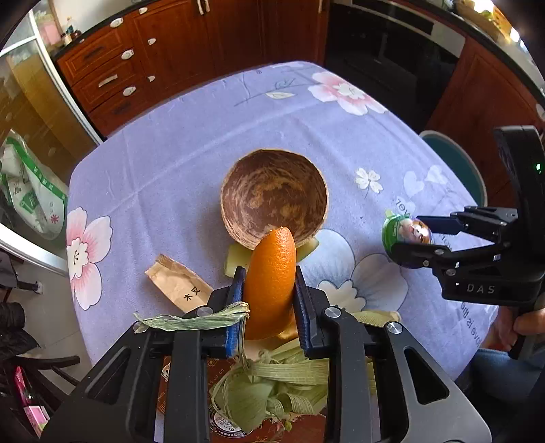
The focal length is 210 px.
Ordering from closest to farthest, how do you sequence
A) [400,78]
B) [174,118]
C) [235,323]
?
1. [235,323]
2. [174,118]
3. [400,78]

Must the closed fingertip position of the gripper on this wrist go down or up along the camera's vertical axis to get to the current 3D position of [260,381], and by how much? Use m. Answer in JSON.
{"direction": "down", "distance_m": 0.073}

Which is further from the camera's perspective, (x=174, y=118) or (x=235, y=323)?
(x=174, y=118)

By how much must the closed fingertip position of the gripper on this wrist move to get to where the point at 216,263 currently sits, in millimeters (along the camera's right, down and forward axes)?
(-49, 6, 67)

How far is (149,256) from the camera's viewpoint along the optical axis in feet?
0.664

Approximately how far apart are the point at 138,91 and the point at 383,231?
1341mm

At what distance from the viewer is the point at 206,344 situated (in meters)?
0.063

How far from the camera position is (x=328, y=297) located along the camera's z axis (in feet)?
0.585

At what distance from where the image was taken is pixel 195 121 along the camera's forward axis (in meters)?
0.291

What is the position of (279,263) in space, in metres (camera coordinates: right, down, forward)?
(0.006, 0.020, 0.101)

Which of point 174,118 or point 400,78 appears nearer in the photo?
point 174,118

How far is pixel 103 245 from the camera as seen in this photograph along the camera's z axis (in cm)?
20.8

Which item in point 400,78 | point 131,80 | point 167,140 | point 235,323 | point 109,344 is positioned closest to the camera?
point 235,323

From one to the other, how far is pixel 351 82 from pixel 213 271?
1.012 meters

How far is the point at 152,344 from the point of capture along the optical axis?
59 mm

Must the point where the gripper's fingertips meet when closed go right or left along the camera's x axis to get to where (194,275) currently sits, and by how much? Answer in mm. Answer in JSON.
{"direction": "left", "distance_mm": 68}

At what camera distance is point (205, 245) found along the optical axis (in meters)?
0.206

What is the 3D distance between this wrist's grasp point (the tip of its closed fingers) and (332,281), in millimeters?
86

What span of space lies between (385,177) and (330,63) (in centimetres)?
93.3

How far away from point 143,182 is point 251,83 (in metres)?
0.265

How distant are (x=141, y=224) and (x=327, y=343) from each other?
234 mm

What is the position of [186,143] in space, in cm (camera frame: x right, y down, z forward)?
(-11.3, -11.1, 27.0)

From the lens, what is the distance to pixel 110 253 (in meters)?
0.204

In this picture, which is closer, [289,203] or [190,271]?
[190,271]

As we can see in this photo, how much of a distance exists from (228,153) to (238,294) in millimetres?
206

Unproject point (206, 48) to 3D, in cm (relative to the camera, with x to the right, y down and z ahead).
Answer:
(-35.0, -101.7, 87.8)

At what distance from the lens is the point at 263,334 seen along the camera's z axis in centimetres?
9.9
